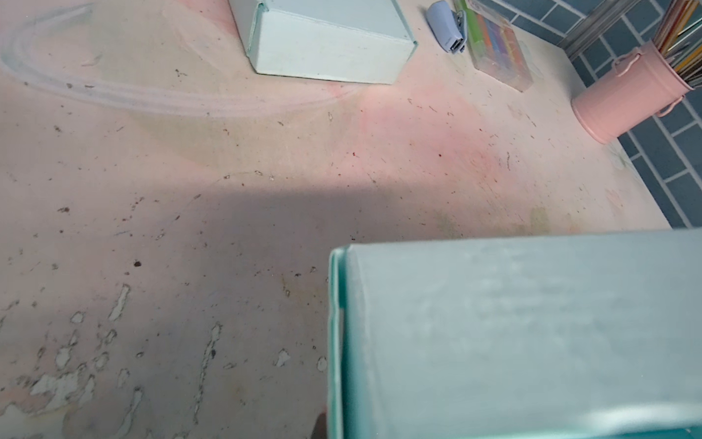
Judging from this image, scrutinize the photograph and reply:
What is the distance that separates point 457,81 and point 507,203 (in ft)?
0.532

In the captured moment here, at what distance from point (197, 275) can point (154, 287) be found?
20mm

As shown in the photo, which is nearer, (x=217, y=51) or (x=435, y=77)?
(x=217, y=51)

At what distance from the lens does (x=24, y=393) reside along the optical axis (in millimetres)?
125

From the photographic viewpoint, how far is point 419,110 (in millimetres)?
352

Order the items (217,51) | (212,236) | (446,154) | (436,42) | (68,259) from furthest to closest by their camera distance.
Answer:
1. (436,42)
2. (446,154)
3. (217,51)
4. (212,236)
5. (68,259)

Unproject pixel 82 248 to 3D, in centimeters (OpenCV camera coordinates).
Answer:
(-13.0, 1.3, 15.6)

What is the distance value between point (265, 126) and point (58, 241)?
13.7 centimetres

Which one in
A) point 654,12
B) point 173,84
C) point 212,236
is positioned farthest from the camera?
point 654,12

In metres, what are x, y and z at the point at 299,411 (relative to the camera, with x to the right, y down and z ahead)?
(-0.027, 0.094, 0.169)

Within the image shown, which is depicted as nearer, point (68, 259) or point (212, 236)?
point (68, 259)

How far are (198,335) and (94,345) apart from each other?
0.140ft

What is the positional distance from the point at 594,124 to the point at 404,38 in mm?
431

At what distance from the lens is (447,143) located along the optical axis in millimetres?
350

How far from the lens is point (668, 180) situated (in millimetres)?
626

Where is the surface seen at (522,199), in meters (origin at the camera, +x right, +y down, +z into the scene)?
(0.189, -0.019, 0.374)

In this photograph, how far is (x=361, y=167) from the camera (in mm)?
272

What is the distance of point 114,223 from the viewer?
0.168 m

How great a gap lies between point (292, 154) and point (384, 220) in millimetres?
83

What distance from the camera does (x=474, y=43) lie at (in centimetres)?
47.3

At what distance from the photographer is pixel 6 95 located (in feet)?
0.561

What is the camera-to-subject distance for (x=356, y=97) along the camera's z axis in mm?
310
